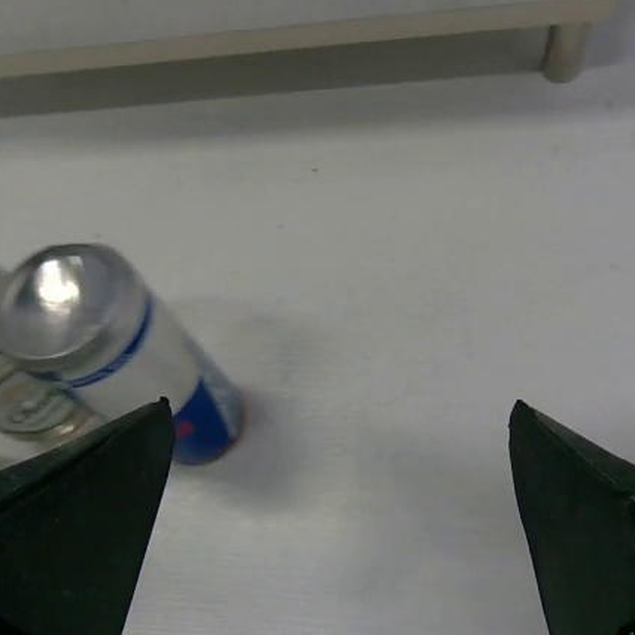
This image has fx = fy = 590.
[INFO] the shelf leg located at x=567, y=42 span: 1.5 inches
[INFO] real distance the shelf leg located at x=567, y=42 to the can located at x=81, y=321: 13.2 inches
[INFO] the shelf leg located at x=567, y=42 width across: 1.0 inches
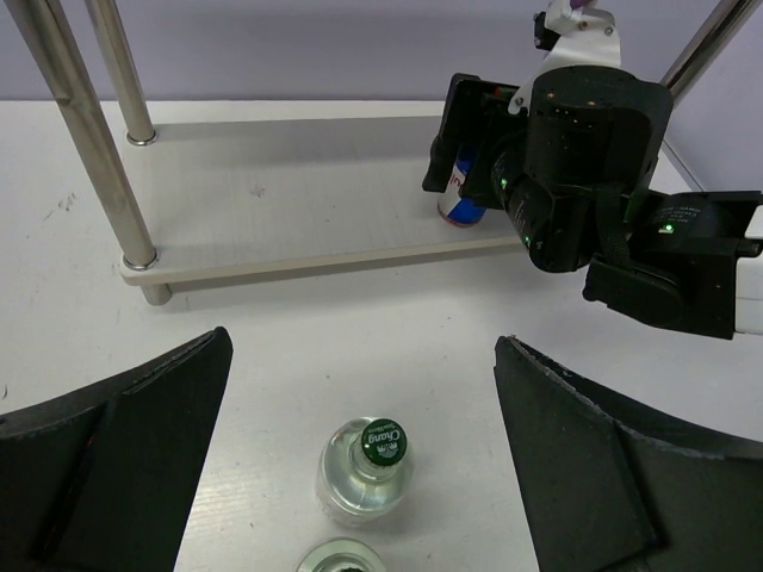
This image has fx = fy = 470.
[INFO] real distance the shelf leg located at x=99, y=160 to the can located at x=459, y=211: 12.6 inches
[INFO] the green cap width across: 1.0 inches
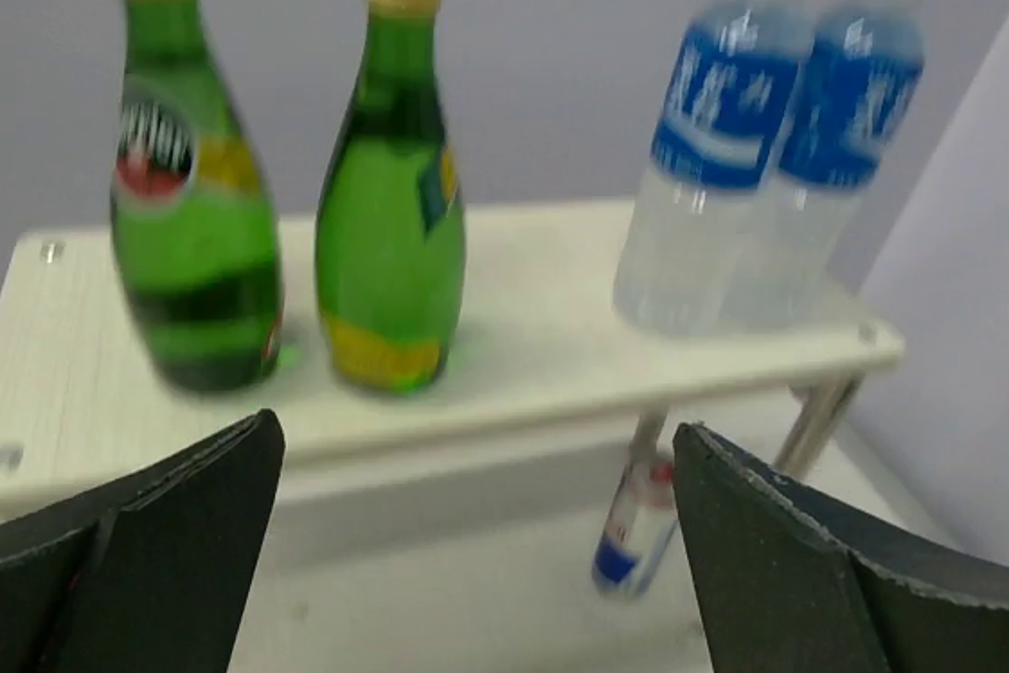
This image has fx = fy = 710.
[INFO] real distance the green bottle located at x=391, y=222 to the shelf leg located at x=826, y=402: 12.9 inches
